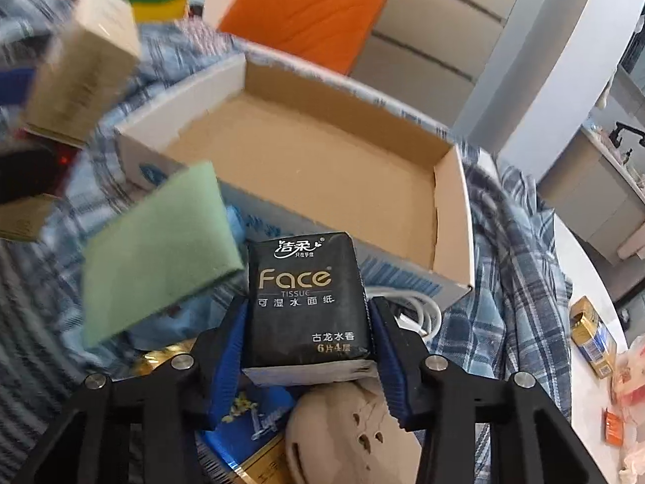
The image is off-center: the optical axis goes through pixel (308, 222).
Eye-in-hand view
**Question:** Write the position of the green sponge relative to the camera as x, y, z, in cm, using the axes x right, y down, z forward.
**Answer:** (-5.8, 0.9, 12.0)

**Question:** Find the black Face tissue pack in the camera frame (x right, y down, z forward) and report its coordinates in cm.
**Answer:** (0.0, 3.7, 10.4)

